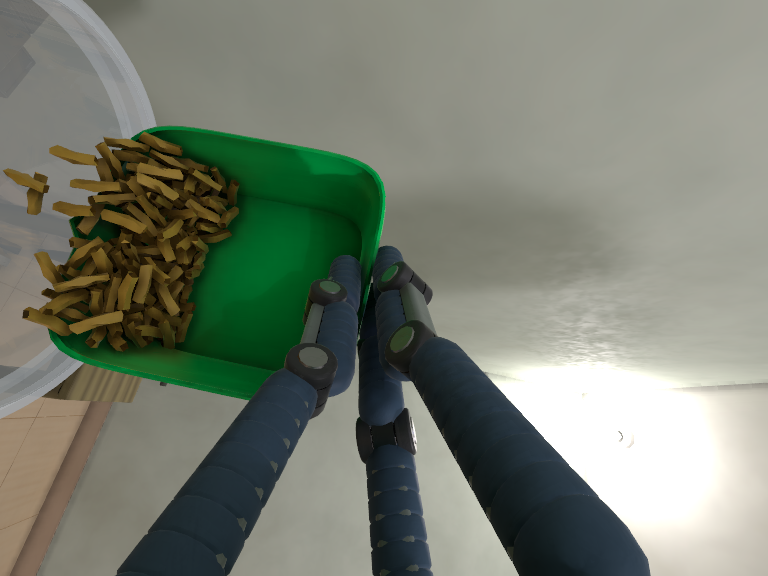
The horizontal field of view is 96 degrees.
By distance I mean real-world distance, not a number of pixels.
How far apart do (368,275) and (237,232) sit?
0.105 metres

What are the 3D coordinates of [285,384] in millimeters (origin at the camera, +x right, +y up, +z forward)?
(-25, -25, 88)

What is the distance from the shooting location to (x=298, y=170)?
185 mm

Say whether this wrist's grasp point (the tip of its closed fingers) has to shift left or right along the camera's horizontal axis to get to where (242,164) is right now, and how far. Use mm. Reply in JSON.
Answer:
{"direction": "left", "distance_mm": 71}

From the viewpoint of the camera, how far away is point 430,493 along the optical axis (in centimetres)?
183.4

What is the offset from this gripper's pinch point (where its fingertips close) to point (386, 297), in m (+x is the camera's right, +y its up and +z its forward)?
(0.008, -0.005, -0.042)

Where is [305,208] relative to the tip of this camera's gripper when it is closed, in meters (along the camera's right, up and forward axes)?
(-0.042, 0.048, 0.048)

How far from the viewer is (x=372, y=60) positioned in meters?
0.430

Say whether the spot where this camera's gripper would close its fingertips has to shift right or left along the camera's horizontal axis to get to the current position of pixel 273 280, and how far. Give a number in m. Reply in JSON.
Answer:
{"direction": "left", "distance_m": 0.059}

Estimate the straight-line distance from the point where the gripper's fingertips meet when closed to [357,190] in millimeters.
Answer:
54

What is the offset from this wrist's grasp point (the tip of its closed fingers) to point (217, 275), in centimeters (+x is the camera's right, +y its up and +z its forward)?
(-9.3, 0.6, 3.9)

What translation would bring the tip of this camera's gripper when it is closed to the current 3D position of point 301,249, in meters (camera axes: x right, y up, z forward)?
(-0.043, 0.022, 0.043)

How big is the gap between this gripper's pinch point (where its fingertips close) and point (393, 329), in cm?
6.3

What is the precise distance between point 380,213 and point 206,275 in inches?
4.57

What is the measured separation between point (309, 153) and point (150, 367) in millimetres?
124

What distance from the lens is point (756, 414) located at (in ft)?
4.501

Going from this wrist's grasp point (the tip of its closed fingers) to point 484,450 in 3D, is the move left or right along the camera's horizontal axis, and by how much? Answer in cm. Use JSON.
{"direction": "right", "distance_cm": 2.4}

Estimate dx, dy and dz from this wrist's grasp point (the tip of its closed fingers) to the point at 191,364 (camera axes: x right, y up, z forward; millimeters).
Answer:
(-87, -39, 1)

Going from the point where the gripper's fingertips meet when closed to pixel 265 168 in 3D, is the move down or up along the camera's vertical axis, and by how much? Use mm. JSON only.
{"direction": "up", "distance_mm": 64}

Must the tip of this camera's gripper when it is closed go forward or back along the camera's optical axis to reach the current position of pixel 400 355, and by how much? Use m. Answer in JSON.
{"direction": "back", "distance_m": 0.075}
